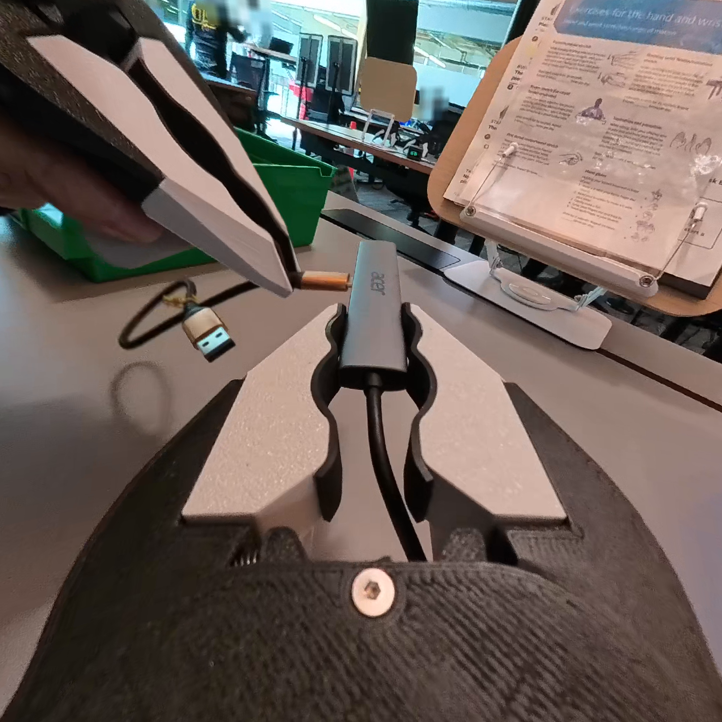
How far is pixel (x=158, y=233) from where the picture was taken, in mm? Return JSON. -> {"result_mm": 135}
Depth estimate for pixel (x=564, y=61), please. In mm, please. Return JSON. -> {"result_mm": 379}
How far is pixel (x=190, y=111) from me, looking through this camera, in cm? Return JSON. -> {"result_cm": 13.1}
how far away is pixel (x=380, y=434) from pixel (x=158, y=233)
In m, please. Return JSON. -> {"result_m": 0.111}
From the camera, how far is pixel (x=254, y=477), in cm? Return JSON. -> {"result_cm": 7.1}
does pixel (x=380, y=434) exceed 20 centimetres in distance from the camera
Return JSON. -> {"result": false}
